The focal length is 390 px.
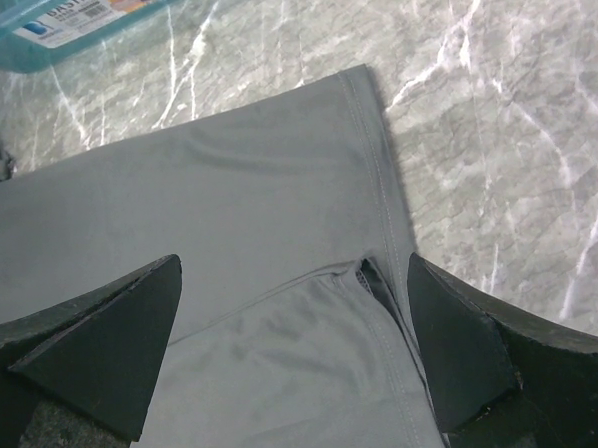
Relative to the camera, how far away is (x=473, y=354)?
9.0 cm

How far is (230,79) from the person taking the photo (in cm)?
32.5

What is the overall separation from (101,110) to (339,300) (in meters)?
0.281

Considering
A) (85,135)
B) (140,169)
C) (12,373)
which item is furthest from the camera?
(85,135)

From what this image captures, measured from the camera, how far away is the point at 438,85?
10.66 inches

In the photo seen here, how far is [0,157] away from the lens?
15.85 inches

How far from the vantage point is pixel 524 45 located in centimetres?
25.5

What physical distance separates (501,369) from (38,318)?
0.100 metres

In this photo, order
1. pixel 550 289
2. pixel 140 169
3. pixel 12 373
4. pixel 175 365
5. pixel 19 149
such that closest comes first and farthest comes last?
pixel 12 373 → pixel 550 289 → pixel 175 365 → pixel 140 169 → pixel 19 149

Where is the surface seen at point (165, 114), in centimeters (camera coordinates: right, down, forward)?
(-11.7, -9.6, 34.3)

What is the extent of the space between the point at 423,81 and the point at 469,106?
0.037m

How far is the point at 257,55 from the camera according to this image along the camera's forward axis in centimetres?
31.8

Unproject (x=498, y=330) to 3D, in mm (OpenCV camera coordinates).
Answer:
(41, 22, 80)

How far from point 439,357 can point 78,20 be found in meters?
0.372

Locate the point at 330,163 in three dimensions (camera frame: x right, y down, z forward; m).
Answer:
(0.023, -0.045, 0.292)

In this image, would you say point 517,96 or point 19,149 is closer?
point 517,96

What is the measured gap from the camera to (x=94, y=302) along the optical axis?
99 millimetres

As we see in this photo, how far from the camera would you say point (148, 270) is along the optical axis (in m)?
0.127

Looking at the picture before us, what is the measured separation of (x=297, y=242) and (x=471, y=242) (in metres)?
0.121

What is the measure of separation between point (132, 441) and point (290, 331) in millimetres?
186

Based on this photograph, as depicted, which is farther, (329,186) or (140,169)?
(140,169)

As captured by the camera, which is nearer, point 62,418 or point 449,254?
point 62,418

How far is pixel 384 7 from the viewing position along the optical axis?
28.7 cm
